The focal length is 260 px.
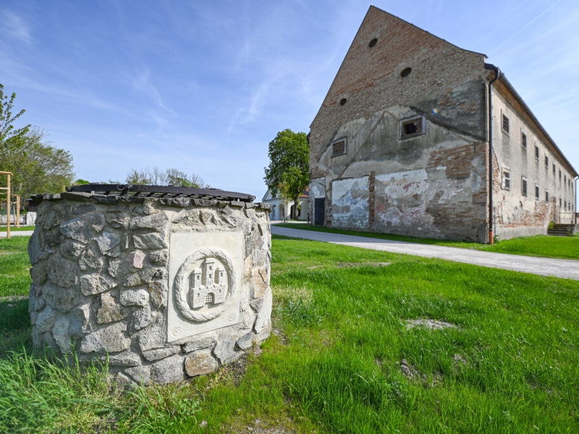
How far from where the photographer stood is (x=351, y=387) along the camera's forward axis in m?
1.93

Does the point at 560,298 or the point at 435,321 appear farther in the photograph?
the point at 560,298

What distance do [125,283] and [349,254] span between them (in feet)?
20.7

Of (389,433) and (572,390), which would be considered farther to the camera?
(572,390)

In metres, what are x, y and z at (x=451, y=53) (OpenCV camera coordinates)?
(7.37, -7.44, 11.56)

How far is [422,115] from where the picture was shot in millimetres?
12413

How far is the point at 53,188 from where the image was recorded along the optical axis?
24141 millimetres

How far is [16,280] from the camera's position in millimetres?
4522

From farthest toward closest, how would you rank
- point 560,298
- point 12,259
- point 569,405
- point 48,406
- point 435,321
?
1. point 12,259
2. point 560,298
3. point 435,321
4. point 569,405
5. point 48,406

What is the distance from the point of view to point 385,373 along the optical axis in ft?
7.13

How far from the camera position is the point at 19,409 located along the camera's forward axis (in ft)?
5.06

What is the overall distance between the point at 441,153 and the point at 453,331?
1108 centimetres

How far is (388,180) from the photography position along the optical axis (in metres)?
13.6

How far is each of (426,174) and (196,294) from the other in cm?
1271

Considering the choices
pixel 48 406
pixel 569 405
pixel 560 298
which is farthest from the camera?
pixel 560 298

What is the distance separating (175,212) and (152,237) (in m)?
0.25

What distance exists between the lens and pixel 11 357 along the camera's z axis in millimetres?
2070

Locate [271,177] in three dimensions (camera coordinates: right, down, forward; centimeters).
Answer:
(-223, -494, 3234)

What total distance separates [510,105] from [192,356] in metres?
17.7

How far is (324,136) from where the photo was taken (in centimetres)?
1775

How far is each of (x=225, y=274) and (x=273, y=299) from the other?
172cm

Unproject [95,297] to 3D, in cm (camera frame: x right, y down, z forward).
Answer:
(-140, 59, 189)
